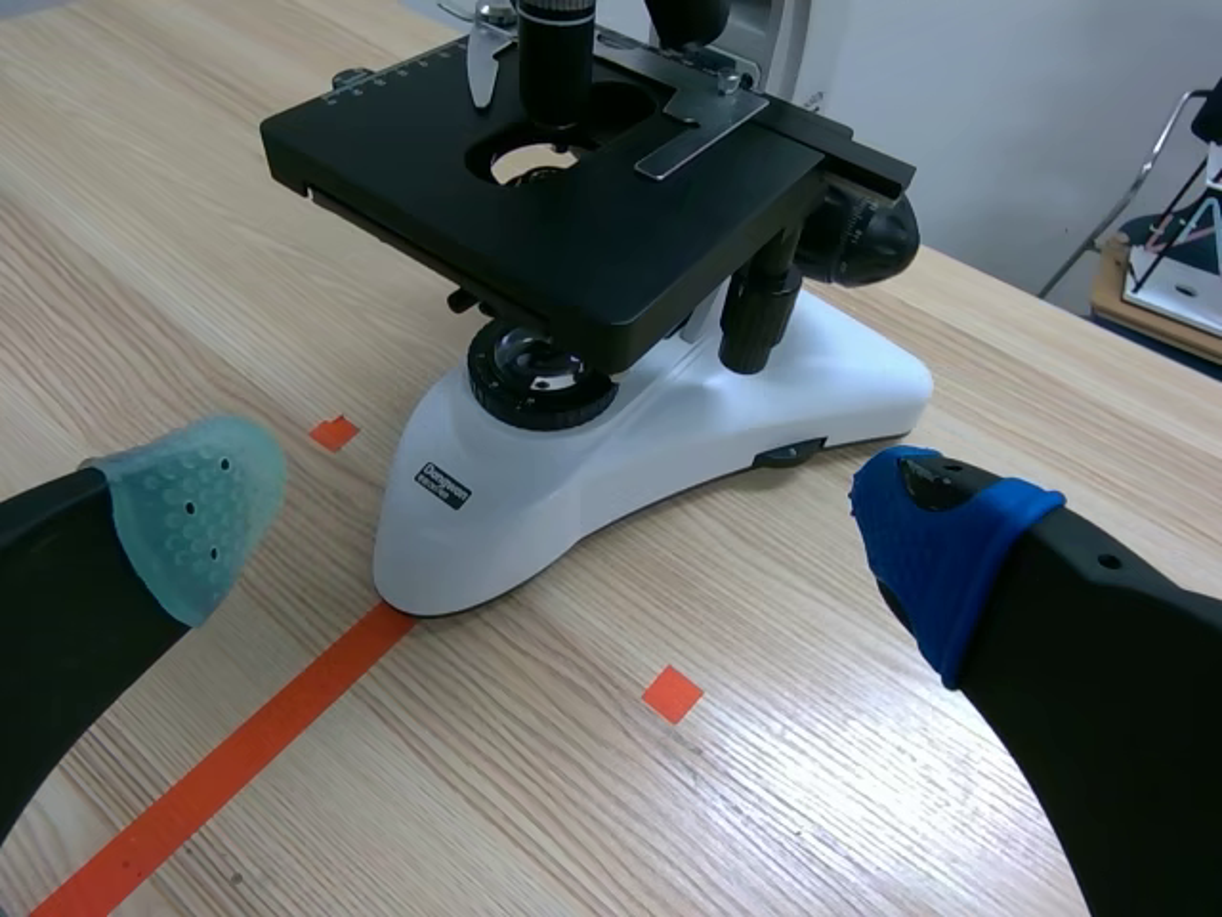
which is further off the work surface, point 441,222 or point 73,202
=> It's point 441,222.
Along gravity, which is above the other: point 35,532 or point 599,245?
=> It's point 35,532.
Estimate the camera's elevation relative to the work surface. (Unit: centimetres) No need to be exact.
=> It's 31 cm up.
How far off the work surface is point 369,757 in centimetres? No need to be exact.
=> It's 0 cm up.
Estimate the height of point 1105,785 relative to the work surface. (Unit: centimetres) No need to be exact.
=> Its height is 24 cm.
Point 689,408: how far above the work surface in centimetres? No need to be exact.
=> It's 6 cm up.
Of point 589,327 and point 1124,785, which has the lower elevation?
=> It's point 589,327.
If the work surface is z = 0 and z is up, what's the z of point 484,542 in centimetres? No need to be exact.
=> Its height is 5 cm.
